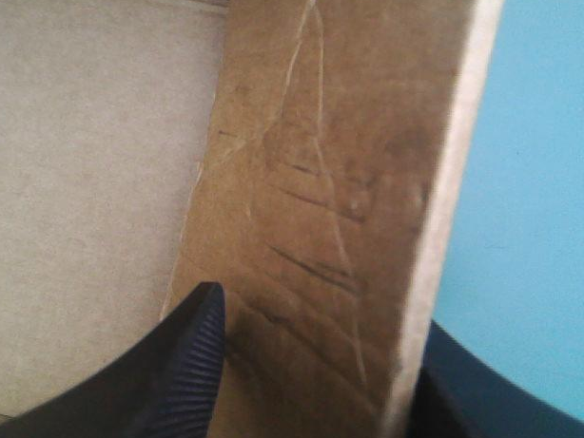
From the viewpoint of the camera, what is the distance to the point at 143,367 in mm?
81

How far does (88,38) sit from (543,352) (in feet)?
0.70

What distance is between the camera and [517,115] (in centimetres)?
17.5

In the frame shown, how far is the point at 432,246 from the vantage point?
76 mm

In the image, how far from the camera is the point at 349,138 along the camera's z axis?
9.4cm

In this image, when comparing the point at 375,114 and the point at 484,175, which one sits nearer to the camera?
the point at 375,114

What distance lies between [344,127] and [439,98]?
24 millimetres

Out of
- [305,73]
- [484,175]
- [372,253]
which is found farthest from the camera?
[484,175]

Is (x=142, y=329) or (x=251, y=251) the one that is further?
(x=142, y=329)

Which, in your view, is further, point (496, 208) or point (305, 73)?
point (496, 208)

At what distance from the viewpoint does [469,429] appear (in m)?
0.06

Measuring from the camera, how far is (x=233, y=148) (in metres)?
0.15

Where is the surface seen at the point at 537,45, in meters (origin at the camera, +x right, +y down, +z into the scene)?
(0.091, -0.065, 0.173)

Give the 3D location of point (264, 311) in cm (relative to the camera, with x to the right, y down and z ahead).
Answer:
(-0.6, 2.2, 11.3)

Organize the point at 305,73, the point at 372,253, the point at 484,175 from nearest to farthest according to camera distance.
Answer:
the point at 372,253, the point at 305,73, the point at 484,175

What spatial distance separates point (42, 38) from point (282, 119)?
0.12 meters

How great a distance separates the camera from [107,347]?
192mm

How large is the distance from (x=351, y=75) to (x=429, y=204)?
36 millimetres

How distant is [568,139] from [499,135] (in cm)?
2.5

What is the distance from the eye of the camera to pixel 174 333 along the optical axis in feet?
0.30

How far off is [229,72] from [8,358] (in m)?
0.15

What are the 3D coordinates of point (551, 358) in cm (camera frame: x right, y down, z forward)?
(9.8, 5.3, 18.2)

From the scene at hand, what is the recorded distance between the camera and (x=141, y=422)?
6.4 cm
